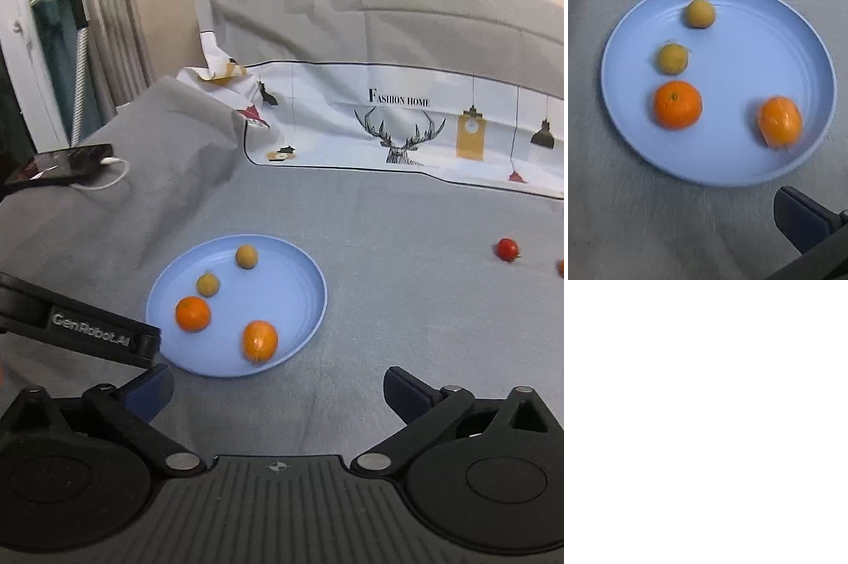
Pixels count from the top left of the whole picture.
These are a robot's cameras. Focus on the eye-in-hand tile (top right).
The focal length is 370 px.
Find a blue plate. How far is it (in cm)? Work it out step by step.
Position in the image: (786, 46)
Endpoints: (612, 31), (823, 136)
Size in pixels = √((823 − 612)² + (136 − 31)²) = 236 px
Actual size ≈ 19.8 cm
Distance = focal length × actual size ÷ size in pixels = 370 × 19.8 ÷ 236 = 31.0 cm
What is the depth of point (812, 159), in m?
0.286
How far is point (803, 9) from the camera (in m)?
0.363
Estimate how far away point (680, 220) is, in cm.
26.8
